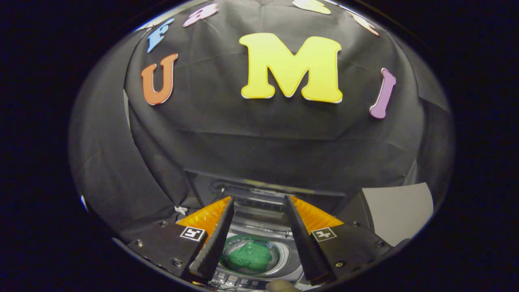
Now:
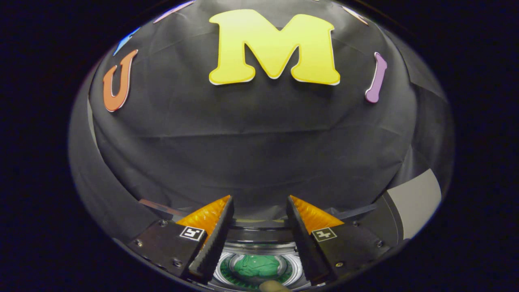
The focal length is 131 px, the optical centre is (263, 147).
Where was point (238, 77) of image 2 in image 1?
[262, 94]
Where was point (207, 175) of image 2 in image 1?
[229, 167]
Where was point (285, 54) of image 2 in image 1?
[298, 77]
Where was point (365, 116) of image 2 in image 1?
[371, 130]
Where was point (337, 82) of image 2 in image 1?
[339, 100]
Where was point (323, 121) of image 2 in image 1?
[328, 132]
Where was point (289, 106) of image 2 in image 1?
[300, 118]
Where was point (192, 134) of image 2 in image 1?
[223, 132]
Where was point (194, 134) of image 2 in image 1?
[224, 133]
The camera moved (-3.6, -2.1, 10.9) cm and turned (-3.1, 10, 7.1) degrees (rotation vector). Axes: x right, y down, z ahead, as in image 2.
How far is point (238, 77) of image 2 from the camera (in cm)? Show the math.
Match in image 1: (262, 94)
Lens distortion: too large to triangulate
Depth by eye ≈ 28.6 cm
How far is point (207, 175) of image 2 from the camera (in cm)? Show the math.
Match in image 1: (229, 167)
Lens distortion: too large to triangulate
Depth by eye ≈ 49.7 cm
